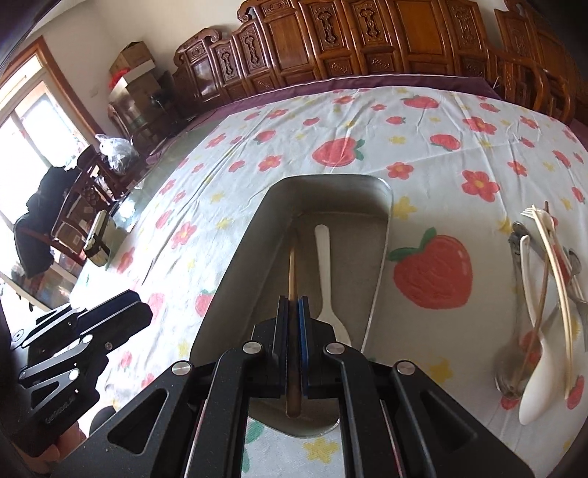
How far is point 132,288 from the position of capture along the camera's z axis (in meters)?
0.32

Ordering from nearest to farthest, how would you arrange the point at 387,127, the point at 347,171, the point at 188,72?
the point at 347,171
the point at 387,127
the point at 188,72

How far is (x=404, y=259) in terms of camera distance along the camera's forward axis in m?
0.19

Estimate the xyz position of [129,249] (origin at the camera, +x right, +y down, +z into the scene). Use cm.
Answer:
(-35.6, 0.4, 40.0)

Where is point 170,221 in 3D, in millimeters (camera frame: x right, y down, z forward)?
(-230, -50, 383)

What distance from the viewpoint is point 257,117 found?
53.6 cm

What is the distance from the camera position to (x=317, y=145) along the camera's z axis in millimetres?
347

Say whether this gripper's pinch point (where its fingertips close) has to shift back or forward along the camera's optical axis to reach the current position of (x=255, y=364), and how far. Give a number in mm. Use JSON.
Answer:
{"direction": "back", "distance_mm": 56}

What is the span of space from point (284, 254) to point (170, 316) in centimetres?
16.9

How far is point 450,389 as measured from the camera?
11.5cm

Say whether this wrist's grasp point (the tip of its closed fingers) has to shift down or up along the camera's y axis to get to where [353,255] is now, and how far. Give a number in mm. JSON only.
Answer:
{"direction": "up", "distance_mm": 29}

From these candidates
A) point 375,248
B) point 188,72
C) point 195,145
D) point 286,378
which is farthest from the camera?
point 188,72

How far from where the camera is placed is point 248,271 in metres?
0.21

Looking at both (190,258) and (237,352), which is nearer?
(237,352)

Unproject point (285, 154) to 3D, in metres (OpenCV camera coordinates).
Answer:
(-0.013, -0.160, 0.364)

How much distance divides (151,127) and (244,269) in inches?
69.19

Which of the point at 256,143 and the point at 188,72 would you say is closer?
the point at 256,143

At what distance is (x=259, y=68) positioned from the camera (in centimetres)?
103.6

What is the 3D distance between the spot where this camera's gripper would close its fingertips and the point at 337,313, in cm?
7.1

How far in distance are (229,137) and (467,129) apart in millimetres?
532

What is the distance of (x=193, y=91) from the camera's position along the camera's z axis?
1.32 meters

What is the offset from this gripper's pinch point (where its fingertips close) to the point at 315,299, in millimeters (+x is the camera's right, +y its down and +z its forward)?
(19, 9, 71)

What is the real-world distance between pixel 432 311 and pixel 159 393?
0.19m

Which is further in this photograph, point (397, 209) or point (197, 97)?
point (197, 97)

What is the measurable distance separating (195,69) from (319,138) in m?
1.59

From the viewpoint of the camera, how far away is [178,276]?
0.29m

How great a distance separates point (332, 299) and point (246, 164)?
0.30 metres
